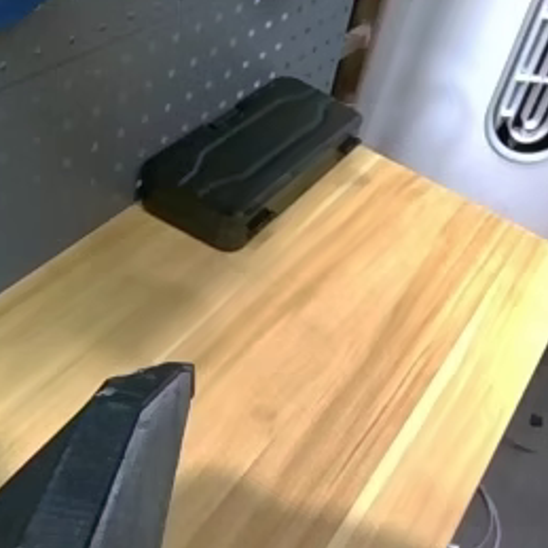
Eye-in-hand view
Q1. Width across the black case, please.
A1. 83 millimetres

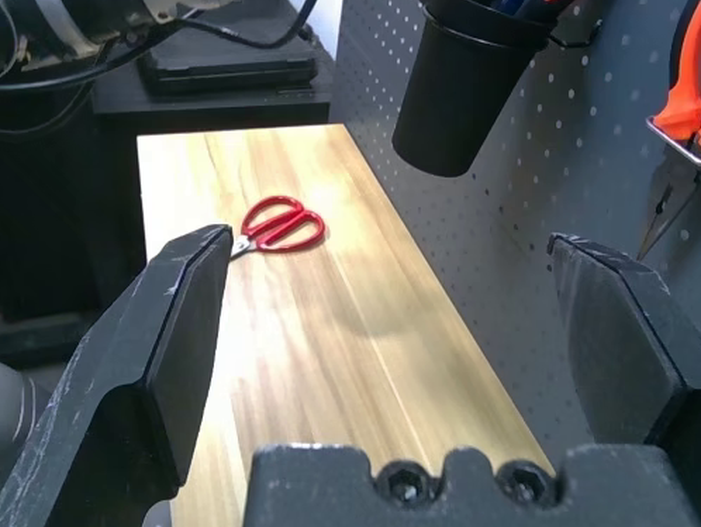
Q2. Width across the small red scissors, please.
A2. 94 millimetres

